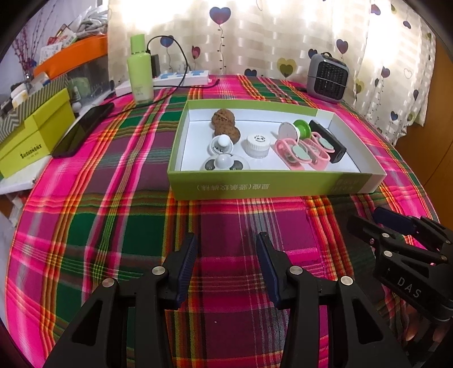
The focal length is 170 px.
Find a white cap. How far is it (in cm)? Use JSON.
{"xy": [257, 143], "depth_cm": 17.6}
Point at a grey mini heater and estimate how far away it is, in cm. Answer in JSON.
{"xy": [328, 73], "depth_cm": 30.9}
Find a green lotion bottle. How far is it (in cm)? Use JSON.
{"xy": [139, 61], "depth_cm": 22.5}
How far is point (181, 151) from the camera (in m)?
0.173
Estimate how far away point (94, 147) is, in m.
0.201
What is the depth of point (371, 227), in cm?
10.2
